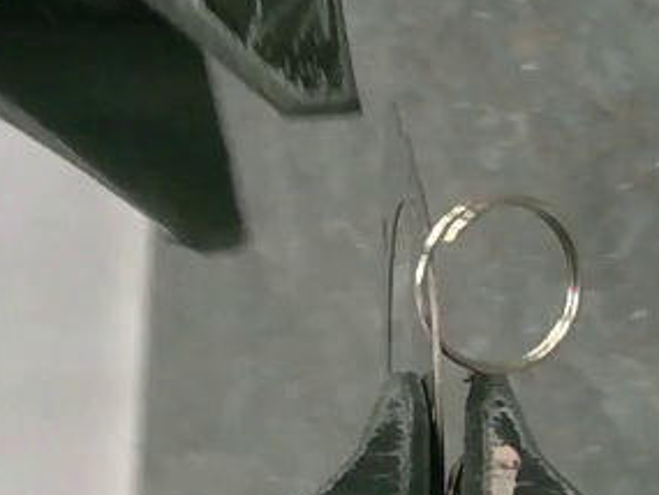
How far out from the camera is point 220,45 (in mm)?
172

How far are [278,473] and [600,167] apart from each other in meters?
0.30

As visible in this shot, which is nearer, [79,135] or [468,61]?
[79,135]

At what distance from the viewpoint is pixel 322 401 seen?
0.66 meters

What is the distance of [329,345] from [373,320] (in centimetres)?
4.3

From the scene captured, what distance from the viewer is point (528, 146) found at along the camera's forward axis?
0.58 m

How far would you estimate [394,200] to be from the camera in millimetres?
666

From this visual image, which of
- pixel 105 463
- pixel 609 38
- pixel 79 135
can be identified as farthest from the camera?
pixel 105 463

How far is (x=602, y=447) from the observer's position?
1.551 ft

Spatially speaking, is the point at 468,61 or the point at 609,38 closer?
the point at 609,38

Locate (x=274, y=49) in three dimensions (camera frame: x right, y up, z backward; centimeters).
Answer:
(-0.9, 3.3, -17.2)

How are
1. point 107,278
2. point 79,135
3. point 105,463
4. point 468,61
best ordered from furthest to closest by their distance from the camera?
point 107,278 > point 105,463 > point 468,61 > point 79,135

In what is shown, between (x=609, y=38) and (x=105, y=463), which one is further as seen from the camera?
(x=105, y=463)

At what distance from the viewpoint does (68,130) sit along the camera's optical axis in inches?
10.06

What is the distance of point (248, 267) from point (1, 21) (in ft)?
1.74

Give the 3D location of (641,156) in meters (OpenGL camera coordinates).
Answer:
(0.164, 0.048, -0.511)

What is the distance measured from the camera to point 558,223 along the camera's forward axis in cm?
54.2

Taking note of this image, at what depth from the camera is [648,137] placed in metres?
0.51

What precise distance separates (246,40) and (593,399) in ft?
1.20

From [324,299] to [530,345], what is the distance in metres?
0.20

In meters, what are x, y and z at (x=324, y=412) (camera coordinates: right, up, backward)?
(-0.001, -0.107, -0.652)

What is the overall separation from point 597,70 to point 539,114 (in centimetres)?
4.4

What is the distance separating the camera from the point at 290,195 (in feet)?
2.52
